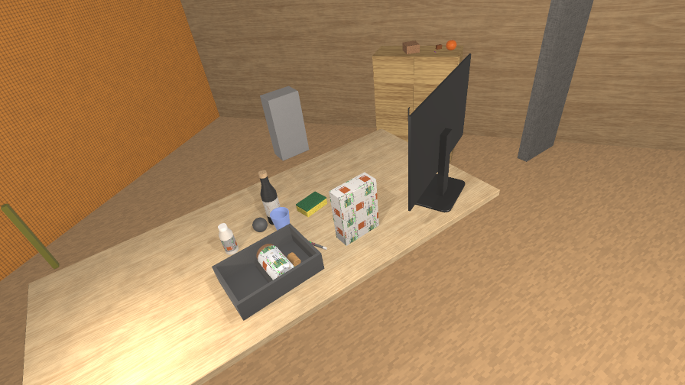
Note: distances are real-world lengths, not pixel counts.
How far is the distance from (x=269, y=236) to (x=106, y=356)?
0.576 metres

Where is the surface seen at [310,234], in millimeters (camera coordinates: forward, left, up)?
(1364, 122, -157)

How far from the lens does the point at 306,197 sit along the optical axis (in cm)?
148.9

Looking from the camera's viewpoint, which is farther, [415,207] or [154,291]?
[415,207]

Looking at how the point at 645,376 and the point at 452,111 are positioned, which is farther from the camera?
the point at 645,376

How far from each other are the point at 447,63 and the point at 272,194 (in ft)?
5.999

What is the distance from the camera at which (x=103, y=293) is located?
1239mm

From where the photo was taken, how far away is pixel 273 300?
1.134 meters

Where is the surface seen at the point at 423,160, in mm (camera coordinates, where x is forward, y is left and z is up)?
(1212, -272, 106)

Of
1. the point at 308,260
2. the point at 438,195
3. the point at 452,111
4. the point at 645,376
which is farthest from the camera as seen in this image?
the point at 645,376

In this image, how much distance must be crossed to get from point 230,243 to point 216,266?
12.8cm

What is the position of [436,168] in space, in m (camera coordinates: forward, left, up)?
(1.360, -0.351, 0.090)

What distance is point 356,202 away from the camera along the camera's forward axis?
1.222m

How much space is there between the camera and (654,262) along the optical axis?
6.739ft

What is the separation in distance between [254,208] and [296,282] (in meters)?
0.475

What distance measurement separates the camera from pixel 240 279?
4.005ft

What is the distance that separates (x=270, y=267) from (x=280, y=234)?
0.527 feet

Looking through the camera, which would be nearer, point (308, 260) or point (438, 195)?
point (308, 260)

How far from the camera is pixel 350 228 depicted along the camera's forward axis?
1.262 m

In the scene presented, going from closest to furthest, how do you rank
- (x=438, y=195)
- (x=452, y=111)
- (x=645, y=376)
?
1. (x=452, y=111)
2. (x=438, y=195)
3. (x=645, y=376)

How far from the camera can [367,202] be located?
4.129 feet

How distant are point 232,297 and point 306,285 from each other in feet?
0.763

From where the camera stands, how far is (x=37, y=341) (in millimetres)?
1115
